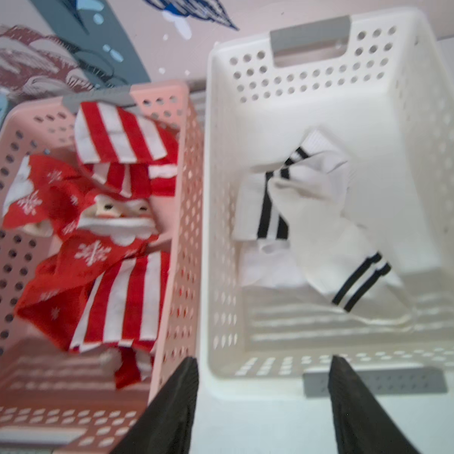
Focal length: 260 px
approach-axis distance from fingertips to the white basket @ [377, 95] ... 28 centimeters.
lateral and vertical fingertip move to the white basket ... Right 14 centimeters and up 8 centimeters.
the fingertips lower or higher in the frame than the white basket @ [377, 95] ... Lower.
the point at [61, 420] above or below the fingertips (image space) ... Below.
